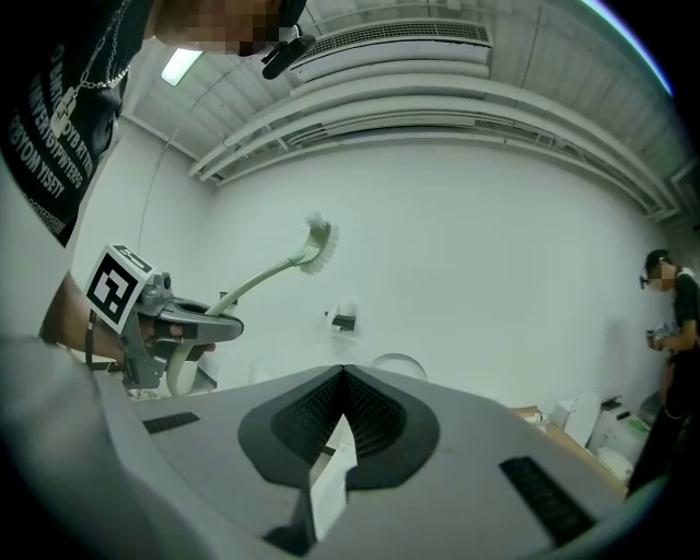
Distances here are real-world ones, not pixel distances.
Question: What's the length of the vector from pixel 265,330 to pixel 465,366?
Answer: A string stretched from pixel 265,330 to pixel 465,366 would measure 148 cm.

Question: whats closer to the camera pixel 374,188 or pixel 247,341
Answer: In this photo, of pixel 374,188 and pixel 247,341, the one closer to the camera is pixel 374,188.

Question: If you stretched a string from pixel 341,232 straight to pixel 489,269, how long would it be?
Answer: The direct distance between pixel 341,232 and pixel 489,269 works out to 104 cm.

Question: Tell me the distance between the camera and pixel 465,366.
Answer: From the viewpoint of this photo, pixel 465,366 is 81 cm away.

